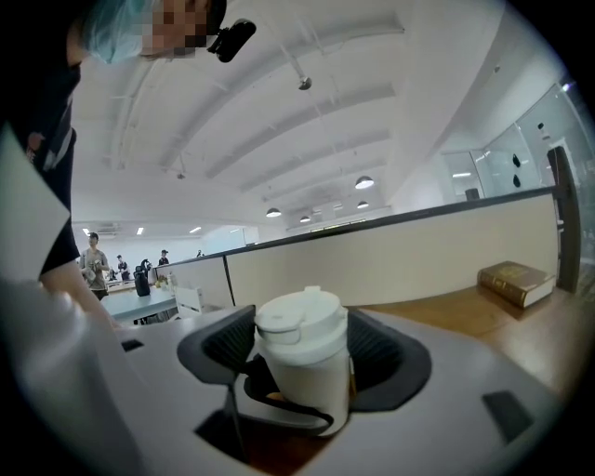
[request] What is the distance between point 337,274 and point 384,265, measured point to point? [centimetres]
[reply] 16.2 centimetres.
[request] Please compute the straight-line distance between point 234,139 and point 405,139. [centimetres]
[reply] 395.6 centimetres.
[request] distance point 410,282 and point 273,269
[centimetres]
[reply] 51.0 centimetres.
